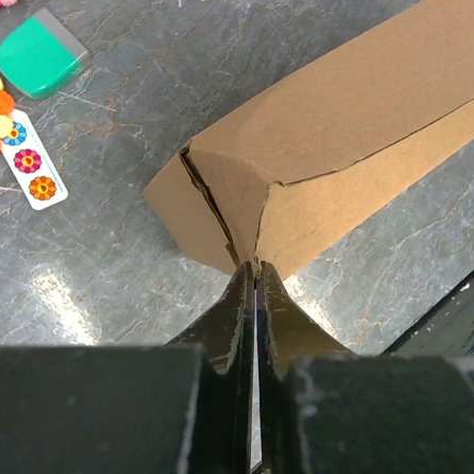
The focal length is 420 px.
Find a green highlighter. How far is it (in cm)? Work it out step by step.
Location: (39, 56)
Edges: (13, 85), (67, 31)
Size in the image = sqrt((67 - 13)^2 + (85 - 31)^2) = 76 px
True size: about 5.2 cm
Depth = focal length * true size / size in the image = 420 * 5.2 / 76 = 28.7 cm
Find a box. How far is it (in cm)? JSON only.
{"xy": [278, 179], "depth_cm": 11.6}
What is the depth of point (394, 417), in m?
0.030
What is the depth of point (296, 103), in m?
0.149
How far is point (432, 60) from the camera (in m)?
0.151
